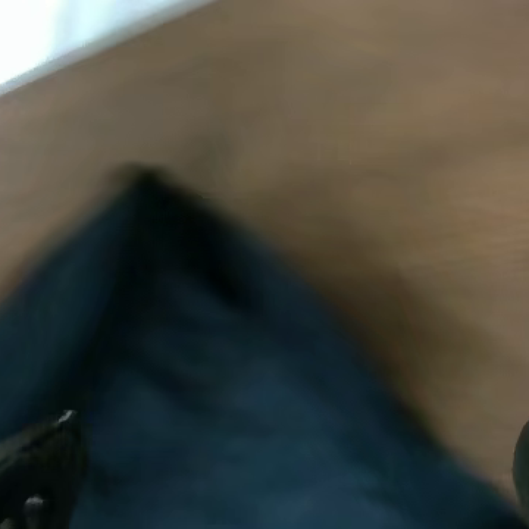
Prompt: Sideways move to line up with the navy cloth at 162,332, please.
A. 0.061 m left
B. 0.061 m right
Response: A. 0.061 m left

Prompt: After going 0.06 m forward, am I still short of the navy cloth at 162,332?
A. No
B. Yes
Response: B. Yes

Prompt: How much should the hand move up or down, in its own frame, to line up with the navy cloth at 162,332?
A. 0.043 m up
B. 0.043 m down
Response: B. 0.043 m down

